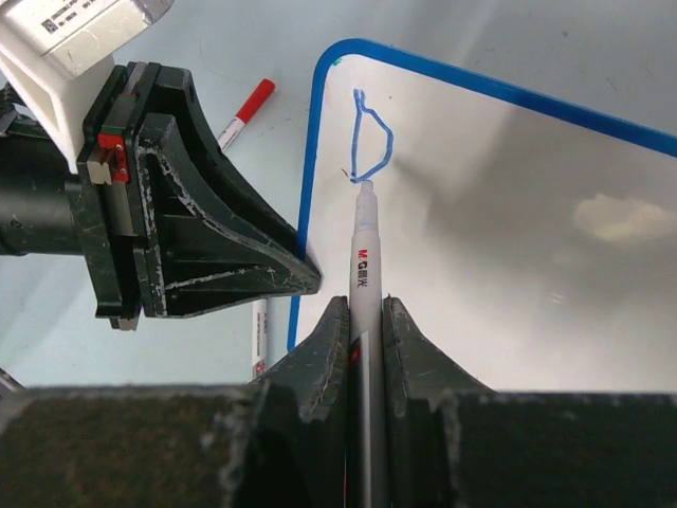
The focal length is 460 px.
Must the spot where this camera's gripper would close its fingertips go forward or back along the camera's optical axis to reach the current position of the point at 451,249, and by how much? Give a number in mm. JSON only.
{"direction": "forward", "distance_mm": 58}

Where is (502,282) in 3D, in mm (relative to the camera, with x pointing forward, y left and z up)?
(203, -75, -13)

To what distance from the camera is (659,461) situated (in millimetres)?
29

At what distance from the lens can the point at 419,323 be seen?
23.9cm

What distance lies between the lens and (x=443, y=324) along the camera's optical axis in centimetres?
23.3

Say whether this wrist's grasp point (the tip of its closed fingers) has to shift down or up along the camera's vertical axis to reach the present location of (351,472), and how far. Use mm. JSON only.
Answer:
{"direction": "down", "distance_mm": 26}

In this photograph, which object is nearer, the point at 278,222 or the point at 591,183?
the point at 591,183

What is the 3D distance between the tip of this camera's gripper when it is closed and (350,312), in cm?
2.2

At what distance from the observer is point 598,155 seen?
159 millimetres

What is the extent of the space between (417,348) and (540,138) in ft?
0.362

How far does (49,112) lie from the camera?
14.8 cm

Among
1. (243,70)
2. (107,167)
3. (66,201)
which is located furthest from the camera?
(243,70)

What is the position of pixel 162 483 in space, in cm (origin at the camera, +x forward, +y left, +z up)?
(3.1, 1.2, -1.6)

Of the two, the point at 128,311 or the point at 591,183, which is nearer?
the point at 591,183

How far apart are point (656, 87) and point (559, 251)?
0.786 ft

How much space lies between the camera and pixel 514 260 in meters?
0.195

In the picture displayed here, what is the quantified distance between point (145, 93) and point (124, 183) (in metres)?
0.038

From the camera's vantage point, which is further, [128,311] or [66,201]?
[128,311]

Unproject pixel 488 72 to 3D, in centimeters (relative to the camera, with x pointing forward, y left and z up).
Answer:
(36.0, -12.2, 14.7)

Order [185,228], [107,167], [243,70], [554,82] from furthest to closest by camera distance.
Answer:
1. [243,70]
2. [554,82]
3. [185,228]
4. [107,167]

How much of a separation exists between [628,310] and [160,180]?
0.200 meters

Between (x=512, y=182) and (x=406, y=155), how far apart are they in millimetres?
46

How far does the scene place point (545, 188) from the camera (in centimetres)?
17.3

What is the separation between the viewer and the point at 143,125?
17.1 centimetres

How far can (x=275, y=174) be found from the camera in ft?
1.234

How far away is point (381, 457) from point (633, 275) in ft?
0.464

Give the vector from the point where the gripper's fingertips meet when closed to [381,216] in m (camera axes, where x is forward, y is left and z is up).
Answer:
(0.066, -0.010, 0.036)
